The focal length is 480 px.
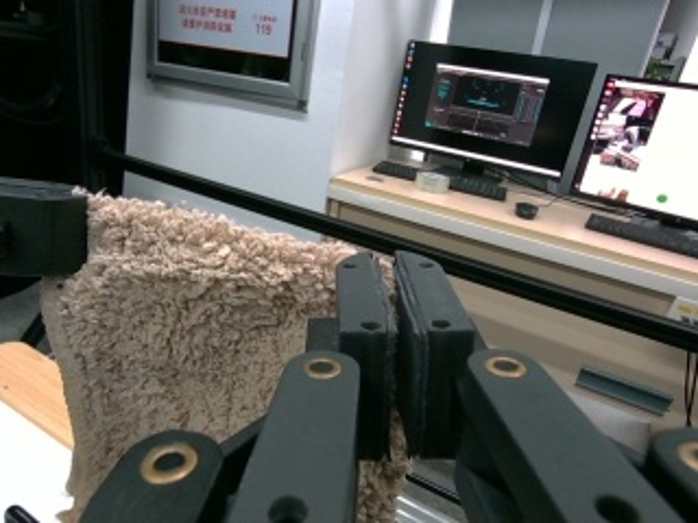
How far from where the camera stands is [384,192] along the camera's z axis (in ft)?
4.538

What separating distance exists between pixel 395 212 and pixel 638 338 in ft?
2.308

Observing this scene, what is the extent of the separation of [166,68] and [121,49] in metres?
0.208

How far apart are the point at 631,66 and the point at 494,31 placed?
0.467 m

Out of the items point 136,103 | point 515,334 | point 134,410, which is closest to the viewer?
point 134,410

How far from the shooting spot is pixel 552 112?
1.502 metres

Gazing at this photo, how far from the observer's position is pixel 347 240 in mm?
1109

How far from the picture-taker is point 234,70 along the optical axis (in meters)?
1.464

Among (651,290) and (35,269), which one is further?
(651,290)

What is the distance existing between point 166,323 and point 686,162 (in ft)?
5.149

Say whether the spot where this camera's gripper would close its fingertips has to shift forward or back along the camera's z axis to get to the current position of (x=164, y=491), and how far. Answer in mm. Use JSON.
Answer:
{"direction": "back", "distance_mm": 61}

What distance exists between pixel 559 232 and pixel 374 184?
536mm

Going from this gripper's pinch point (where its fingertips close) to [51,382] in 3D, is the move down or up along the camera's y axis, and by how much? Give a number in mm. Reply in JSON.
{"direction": "down", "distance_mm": 159}

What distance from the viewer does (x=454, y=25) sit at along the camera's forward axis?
68.76 inches

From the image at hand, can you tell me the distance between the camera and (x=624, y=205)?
56.49 inches

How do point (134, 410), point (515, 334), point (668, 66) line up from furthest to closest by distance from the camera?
point (668, 66)
point (515, 334)
point (134, 410)

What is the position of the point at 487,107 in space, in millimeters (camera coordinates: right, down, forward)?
(463, -515, 1590)

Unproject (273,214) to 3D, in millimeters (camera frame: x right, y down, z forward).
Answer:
(-189, -118, 1187)

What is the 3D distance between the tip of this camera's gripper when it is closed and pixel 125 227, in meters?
0.085

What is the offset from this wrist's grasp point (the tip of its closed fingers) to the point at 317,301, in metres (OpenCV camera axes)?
(-0.016, 0.005, 0.025)

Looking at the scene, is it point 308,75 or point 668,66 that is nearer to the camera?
point 308,75

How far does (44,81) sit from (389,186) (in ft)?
3.582

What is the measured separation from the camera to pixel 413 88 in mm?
1686

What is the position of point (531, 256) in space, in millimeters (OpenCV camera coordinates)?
(466, -14, 1220)

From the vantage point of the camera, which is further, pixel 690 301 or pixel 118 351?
pixel 690 301

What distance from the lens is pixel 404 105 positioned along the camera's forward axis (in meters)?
1.717

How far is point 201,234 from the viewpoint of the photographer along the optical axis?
5.87 inches
